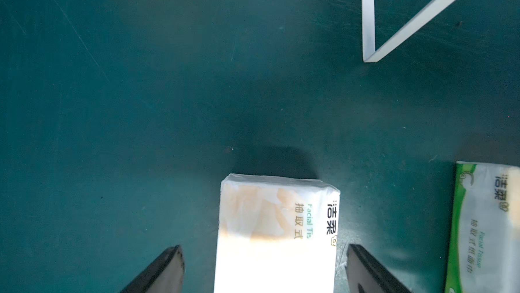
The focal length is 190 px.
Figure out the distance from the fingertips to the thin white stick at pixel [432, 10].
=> Estimated at 0.153 m.
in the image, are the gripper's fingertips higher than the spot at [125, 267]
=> Yes.
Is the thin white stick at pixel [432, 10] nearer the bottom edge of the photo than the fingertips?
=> No.
